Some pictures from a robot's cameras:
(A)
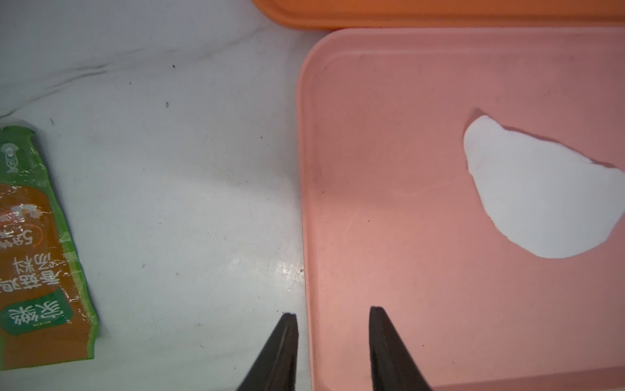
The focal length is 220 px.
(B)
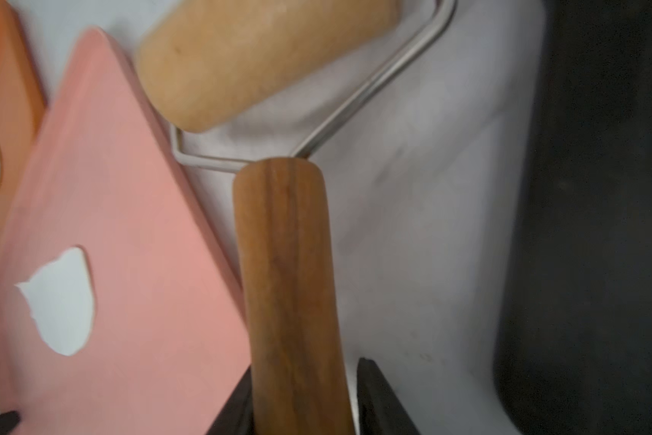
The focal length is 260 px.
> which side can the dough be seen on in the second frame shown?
left
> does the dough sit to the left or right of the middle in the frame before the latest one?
right
